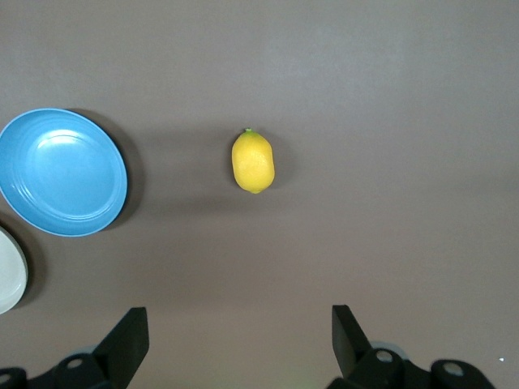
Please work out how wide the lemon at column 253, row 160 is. Best guess: 5.7 centimeters.
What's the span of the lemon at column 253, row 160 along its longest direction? That's around 9.4 centimeters.
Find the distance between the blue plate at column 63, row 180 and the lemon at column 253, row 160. approx 30.4 centimeters
